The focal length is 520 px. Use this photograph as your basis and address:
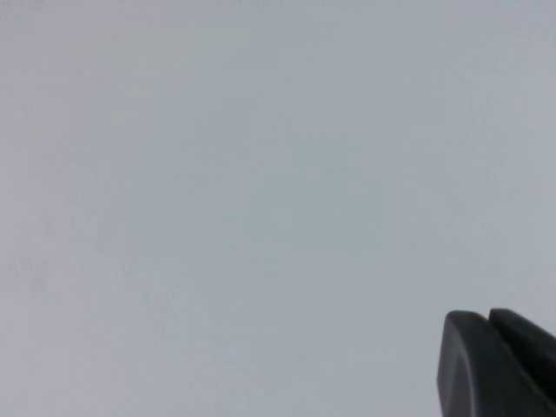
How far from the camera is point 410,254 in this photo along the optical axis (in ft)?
1.07

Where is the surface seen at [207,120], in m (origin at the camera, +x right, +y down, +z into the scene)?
(-0.045, -0.064, 0.353)

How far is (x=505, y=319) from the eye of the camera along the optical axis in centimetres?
10.4

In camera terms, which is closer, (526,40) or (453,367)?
(453,367)

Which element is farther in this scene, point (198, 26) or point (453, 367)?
point (198, 26)

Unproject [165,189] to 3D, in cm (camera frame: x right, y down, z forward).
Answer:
(-7.3, -1.7, 35.2)

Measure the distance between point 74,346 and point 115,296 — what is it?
4.2 cm

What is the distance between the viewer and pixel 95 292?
0.35 meters

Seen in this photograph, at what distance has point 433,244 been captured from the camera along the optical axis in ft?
1.07

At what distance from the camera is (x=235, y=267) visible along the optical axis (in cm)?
34.1

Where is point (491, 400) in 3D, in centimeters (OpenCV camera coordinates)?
(3.1, 2.7, 7.6)

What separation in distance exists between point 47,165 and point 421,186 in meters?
0.25

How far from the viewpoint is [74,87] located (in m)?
0.37

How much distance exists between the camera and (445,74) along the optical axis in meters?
0.34

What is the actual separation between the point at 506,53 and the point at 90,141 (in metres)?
0.28

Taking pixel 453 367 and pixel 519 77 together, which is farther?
pixel 519 77

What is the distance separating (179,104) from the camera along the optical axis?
35.6 centimetres

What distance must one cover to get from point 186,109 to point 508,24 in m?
0.21

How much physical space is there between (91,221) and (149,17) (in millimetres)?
146

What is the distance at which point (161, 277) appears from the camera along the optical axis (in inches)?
13.64
